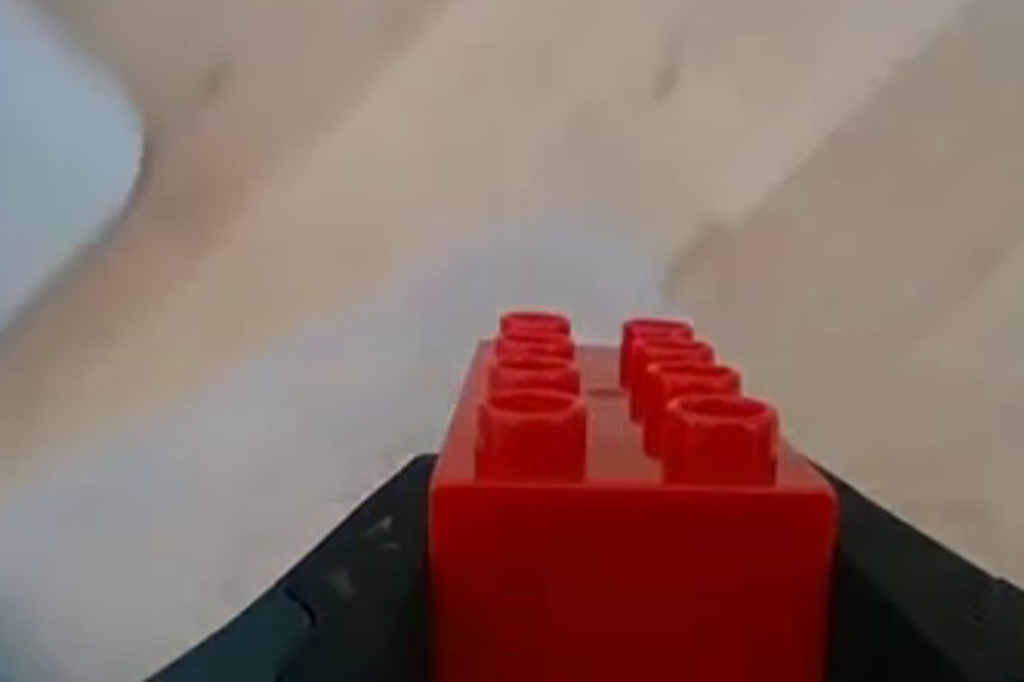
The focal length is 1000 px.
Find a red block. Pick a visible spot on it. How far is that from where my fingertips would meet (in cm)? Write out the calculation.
Where the fingertips would meet: at (597, 501), depth ≈ 11.0 cm
Red block: at (630, 532), depth ≈ 8.1 cm
Ahead = object depth − fingertip depth = 8.1 − 11.0 = -2.9 cm
Right of the fingertips ≈ 0.0 cm
Down from the fingertips ≈ -0.2 cm
Straight-line distance = √(ahead² + right² + down²) = √((-2.9)² + 0.0² + (-0.2)²) = 2.9 cm
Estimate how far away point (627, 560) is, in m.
0.082
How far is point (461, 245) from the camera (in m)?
0.257
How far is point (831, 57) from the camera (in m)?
0.250
